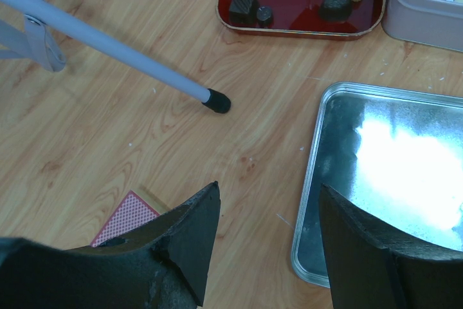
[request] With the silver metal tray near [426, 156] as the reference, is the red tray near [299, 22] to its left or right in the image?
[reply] left
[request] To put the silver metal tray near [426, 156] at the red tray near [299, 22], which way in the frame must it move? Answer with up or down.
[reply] up
